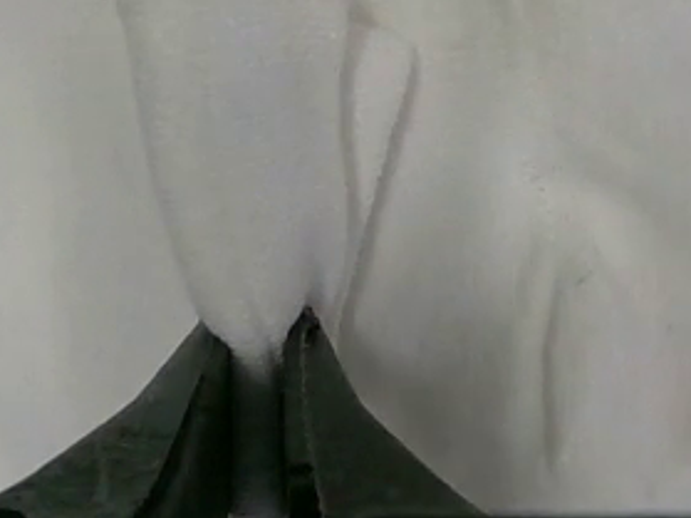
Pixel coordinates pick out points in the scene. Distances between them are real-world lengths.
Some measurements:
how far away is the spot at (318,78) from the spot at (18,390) 8 centimetres
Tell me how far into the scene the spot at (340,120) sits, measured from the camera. 14 centimetres
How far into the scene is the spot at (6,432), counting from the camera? 17 centimetres
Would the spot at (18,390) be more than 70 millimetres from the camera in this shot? yes
